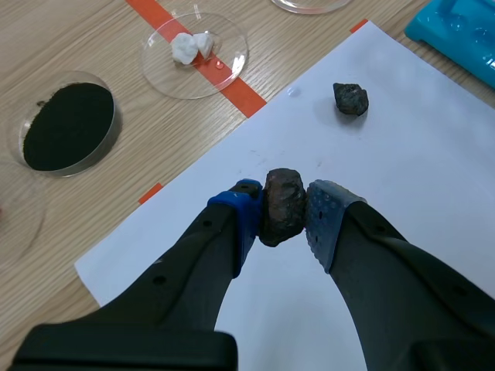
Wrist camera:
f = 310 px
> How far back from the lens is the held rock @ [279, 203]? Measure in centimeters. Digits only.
11.7
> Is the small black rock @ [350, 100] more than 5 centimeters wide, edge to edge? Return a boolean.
false
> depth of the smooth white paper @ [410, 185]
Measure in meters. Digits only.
0.207
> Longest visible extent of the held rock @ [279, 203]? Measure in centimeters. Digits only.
3.1
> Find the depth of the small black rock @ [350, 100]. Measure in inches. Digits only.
8.4
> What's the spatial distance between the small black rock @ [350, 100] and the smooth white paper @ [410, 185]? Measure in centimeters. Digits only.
7.2
